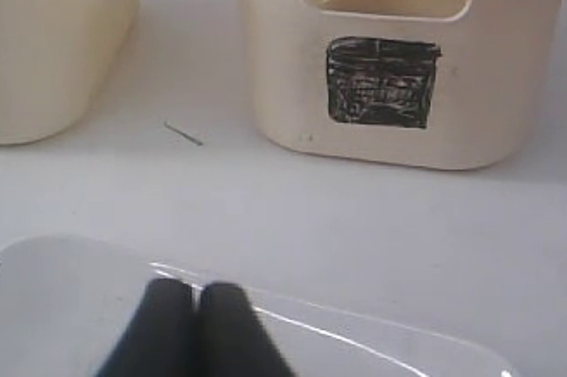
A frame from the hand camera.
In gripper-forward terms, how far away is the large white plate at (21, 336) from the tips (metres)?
Around 0.194m forward.
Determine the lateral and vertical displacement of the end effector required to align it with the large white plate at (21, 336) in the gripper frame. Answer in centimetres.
It's 6.8cm left and 13.2cm down.
